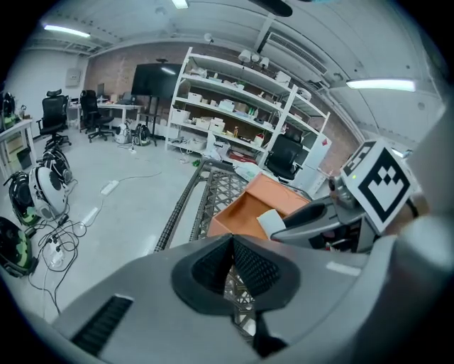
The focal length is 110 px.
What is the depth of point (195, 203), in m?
0.267
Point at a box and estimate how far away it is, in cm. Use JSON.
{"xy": [248, 210], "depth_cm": 25.6}
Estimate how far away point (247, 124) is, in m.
2.229
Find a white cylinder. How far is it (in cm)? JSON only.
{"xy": [271, 220], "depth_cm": 15.8}
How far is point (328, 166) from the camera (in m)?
2.816
